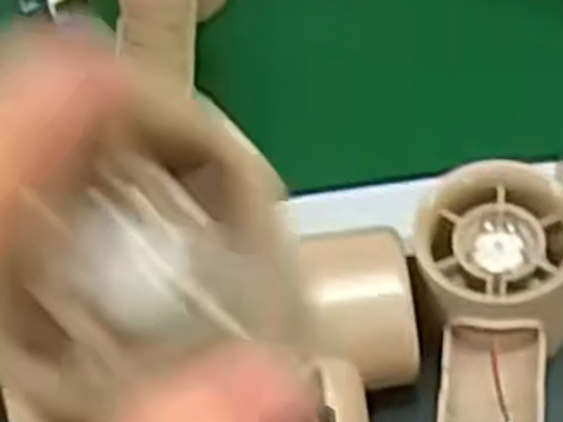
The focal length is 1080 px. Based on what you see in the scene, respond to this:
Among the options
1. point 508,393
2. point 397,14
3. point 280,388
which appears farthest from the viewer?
point 397,14

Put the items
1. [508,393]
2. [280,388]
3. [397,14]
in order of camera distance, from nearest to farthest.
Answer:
[280,388] < [508,393] < [397,14]

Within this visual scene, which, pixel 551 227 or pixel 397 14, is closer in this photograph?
pixel 551 227

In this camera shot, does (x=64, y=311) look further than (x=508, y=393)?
No

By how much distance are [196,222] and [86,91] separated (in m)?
0.03

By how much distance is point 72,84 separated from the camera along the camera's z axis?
0.581 feet

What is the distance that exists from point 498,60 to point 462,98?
3.0 centimetres

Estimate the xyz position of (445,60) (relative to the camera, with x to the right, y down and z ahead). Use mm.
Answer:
(93, -85, 611)

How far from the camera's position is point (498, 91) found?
61.6 centimetres

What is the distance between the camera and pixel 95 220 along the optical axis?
7.64 inches

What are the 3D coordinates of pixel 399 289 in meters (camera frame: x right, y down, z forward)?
(0.038, 0.025, 0.348)

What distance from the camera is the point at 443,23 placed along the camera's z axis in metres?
0.60

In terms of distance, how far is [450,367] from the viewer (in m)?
0.35

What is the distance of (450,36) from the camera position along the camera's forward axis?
1.986 ft

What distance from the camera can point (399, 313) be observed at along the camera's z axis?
0.35 m

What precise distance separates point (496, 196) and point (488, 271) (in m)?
0.03

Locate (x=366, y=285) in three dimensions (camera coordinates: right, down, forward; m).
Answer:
(0.027, 0.024, 0.346)

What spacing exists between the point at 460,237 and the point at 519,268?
0.02 meters

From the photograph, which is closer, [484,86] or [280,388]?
[280,388]

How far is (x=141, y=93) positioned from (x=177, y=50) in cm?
30.4

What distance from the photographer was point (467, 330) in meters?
0.36

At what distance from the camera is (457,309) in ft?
1.15

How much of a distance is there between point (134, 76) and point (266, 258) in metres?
0.04
